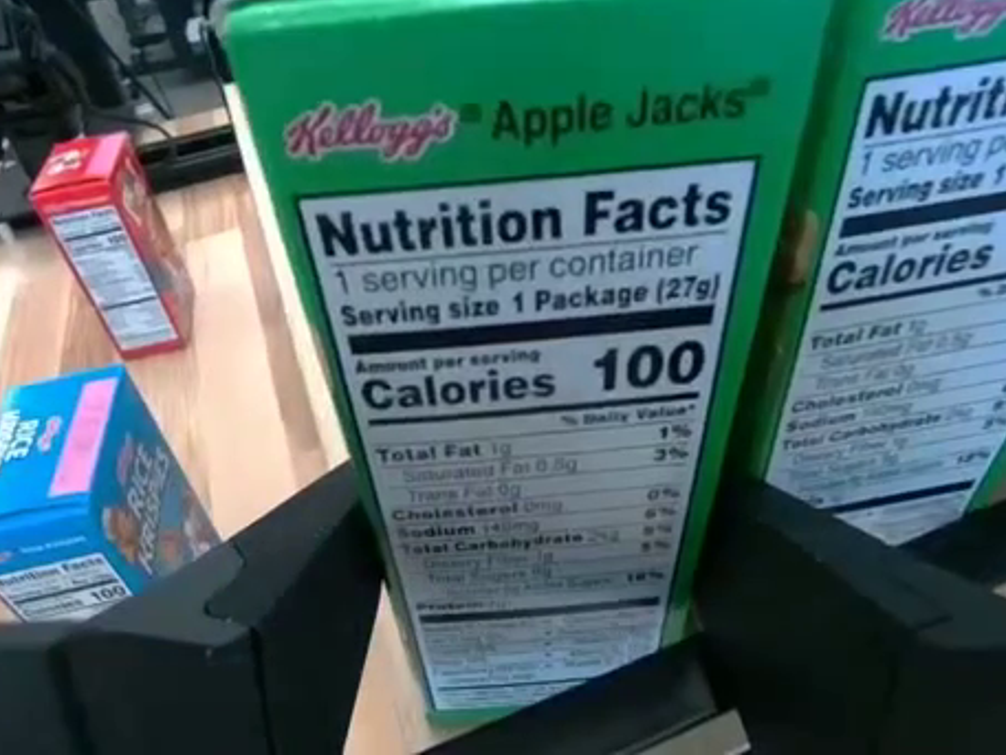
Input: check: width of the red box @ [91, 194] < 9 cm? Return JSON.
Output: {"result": true}
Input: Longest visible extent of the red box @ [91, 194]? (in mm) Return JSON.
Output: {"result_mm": 138}
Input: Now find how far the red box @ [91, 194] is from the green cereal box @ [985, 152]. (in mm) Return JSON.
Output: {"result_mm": 424}
